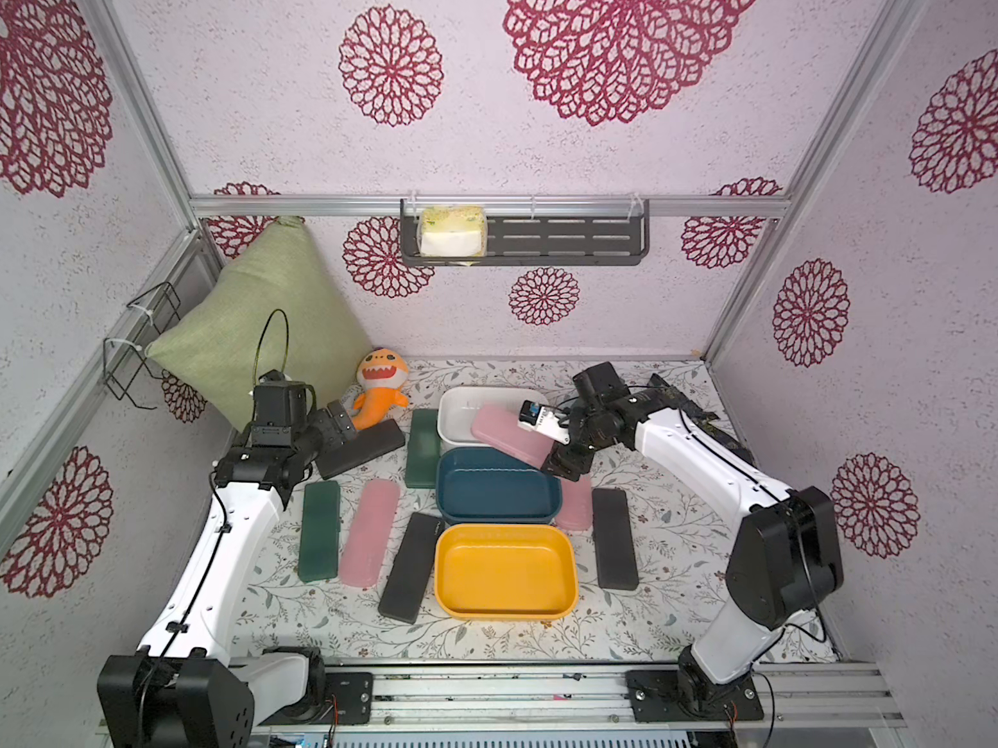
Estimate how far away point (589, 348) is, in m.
1.275
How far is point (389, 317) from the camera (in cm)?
118.3
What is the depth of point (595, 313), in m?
1.195
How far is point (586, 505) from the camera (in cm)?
95.9
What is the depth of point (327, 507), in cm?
94.8
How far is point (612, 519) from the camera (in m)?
0.935
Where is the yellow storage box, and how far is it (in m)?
(529, 569), 0.878 m
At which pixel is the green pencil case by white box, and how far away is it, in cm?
(424, 447), 105.5 cm
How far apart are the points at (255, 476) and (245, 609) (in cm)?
44.6
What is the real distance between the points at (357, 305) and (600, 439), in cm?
70.1
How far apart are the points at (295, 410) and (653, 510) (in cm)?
73.1
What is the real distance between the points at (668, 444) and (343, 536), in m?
0.634
